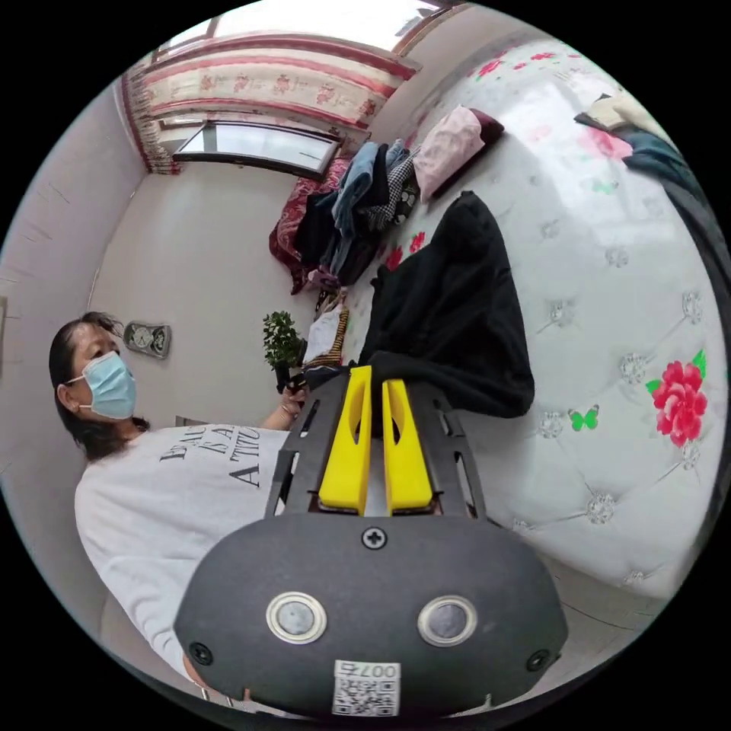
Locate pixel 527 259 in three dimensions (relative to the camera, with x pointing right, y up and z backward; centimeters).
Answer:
(24.8, 17.7, -24.6)

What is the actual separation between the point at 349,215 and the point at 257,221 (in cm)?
159.3

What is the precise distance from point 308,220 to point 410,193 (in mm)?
509

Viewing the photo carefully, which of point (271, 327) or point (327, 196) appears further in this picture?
point (271, 327)

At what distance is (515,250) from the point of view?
267 millimetres

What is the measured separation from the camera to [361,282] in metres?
1.06

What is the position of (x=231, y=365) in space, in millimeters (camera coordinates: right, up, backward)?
(-1213, 70, -1688)

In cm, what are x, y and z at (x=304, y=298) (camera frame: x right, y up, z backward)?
(-58.6, 69.3, -185.9)

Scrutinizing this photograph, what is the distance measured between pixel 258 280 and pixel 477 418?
6.682 ft

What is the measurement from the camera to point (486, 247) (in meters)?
0.29

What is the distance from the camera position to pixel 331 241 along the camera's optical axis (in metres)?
0.97

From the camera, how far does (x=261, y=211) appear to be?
5.111 feet

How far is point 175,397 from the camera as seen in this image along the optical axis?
1.50m

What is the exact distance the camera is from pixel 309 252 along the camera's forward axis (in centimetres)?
101.5

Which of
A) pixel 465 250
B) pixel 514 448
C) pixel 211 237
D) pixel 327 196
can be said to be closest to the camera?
pixel 514 448

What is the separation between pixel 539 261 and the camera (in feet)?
0.74

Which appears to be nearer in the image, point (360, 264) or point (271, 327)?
point (360, 264)

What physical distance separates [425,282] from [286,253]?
169.5 centimetres

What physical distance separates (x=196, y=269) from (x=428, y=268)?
209.1cm

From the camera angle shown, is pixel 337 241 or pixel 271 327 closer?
pixel 337 241

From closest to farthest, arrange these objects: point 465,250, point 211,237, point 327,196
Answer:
point 465,250 < point 327,196 < point 211,237

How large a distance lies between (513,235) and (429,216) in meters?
0.39

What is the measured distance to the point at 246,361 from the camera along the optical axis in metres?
1.74
